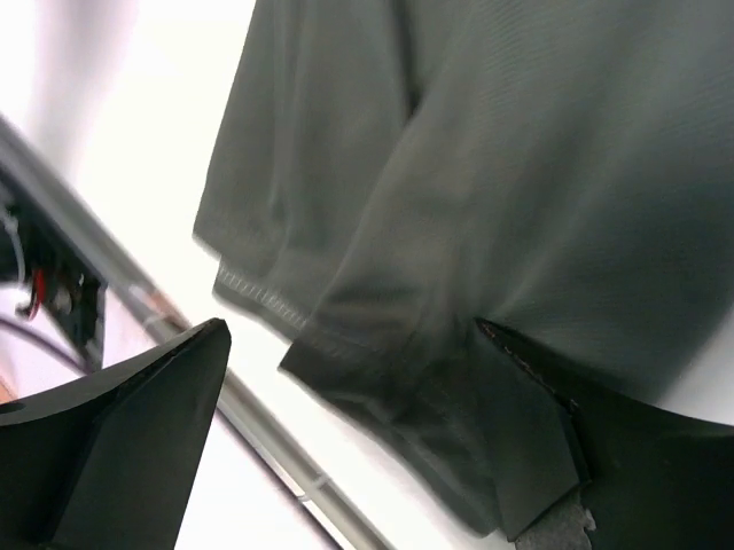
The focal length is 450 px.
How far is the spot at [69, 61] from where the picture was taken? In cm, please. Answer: 26.5 cm.
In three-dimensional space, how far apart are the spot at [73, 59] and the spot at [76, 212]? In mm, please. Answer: Close to 98 mm.
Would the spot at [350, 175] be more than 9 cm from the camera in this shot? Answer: Yes.
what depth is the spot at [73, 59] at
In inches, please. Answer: I'd estimate 10.3 in.
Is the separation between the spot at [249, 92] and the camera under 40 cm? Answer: Yes.
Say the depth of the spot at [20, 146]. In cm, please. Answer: Depth: 33.6 cm.
